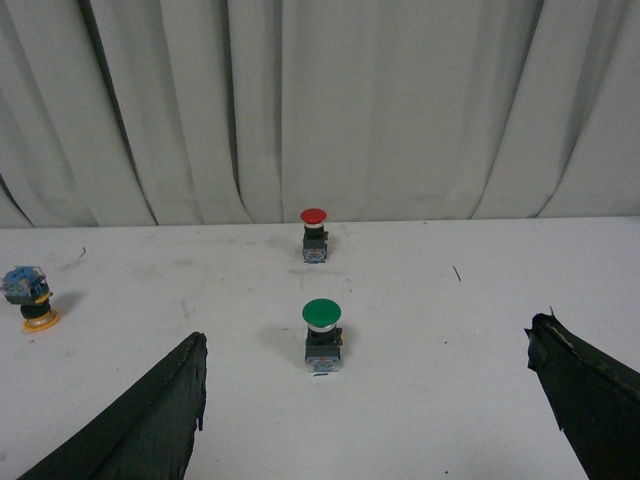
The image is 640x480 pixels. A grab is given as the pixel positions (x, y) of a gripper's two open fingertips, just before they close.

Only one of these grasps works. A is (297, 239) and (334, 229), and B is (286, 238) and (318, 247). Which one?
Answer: A

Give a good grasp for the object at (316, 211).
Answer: [[294, 232], [333, 231]]

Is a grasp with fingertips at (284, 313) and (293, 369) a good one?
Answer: No

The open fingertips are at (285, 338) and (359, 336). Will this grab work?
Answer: Yes

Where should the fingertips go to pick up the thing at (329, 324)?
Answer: [[293, 334], [350, 332]]

